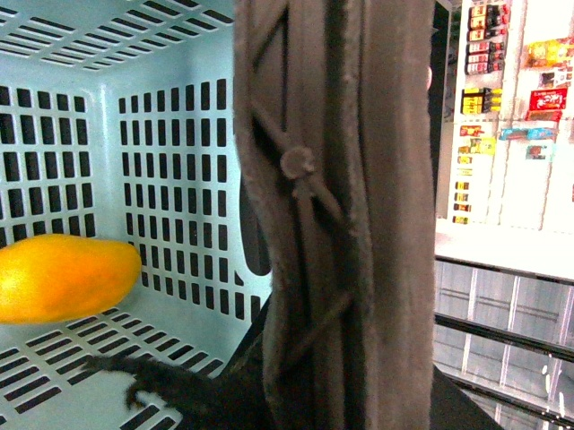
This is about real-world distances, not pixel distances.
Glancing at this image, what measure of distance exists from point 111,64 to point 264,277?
8.00 inches

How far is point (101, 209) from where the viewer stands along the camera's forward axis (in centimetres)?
31.5

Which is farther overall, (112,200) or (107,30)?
(112,200)

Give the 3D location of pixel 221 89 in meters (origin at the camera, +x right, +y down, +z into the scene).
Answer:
(-0.046, -0.093, 0.254)

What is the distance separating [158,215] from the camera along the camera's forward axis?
0.306 m

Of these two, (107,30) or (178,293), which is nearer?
(107,30)

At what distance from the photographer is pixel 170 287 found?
0.316m

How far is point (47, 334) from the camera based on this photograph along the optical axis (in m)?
0.278

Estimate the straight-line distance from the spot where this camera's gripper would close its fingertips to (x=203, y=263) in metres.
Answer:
0.209

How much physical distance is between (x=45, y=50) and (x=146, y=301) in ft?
0.688

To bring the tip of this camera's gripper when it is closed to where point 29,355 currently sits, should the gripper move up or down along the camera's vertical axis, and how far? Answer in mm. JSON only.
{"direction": "down", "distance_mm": 77}

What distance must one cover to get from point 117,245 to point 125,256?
0.012m

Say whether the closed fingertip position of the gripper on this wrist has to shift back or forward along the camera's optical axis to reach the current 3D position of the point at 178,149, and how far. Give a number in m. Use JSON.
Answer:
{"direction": "forward", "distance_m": 0.183}

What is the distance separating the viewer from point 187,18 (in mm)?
208

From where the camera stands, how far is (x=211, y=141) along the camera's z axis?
0.270m

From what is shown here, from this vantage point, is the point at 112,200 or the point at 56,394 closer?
the point at 56,394

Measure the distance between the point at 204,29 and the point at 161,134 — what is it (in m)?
0.095

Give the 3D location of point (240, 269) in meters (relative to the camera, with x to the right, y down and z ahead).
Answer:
(-0.036, 0.039, 0.282)

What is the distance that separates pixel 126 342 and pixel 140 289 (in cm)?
5.7

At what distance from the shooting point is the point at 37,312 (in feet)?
0.742

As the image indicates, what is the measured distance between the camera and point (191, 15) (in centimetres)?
20.6

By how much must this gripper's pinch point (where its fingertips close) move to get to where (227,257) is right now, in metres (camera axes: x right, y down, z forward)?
(-0.056, 0.009, 0.183)

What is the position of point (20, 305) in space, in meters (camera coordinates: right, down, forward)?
(-0.169, 0.054, 0.225)

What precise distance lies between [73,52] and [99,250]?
0.461 feet

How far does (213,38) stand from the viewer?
0.772ft
